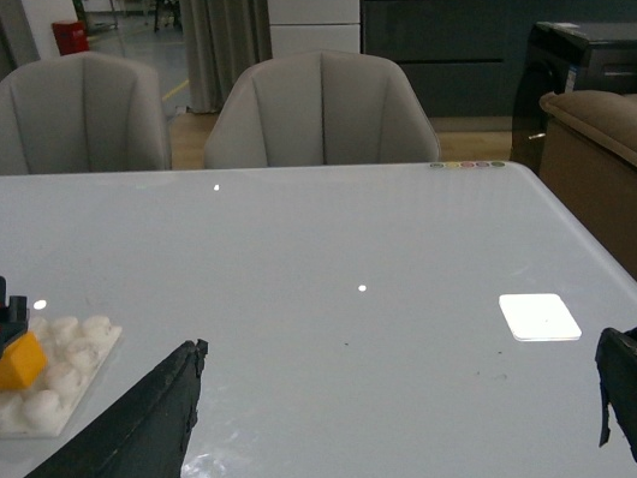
Prompt: Calculate the distance from the counter at (351, 233) to pixel (34, 97). [m] Answer in JSON.
Response: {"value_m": 0.769}

Prompt: Pixel (147, 356) or pixel (511, 231): which one is nearer the camera? Answer in JSON.
Response: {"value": "pixel (147, 356)"}

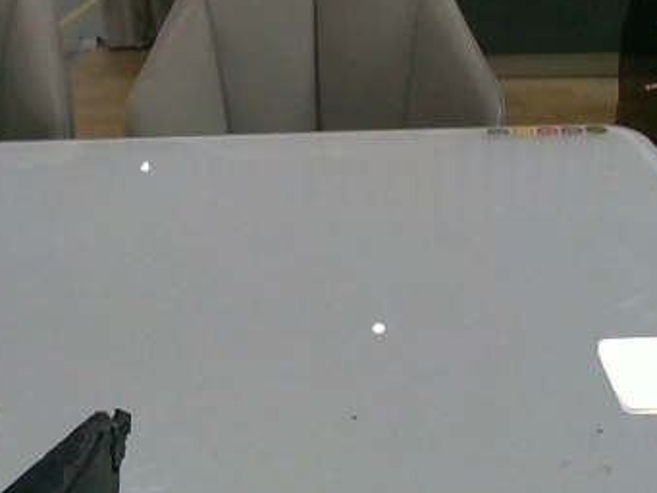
Prompt: Calculate the distance from pixel (193, 35) to pixel (417, 355). [m] Answer in JSON.
Response: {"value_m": 0.595}

Prompt: Pixel (10, 278) or pixel (417, 355): which one is nearer the camera? Answer in JSON.
Response: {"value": "pixel (417, 355)"}

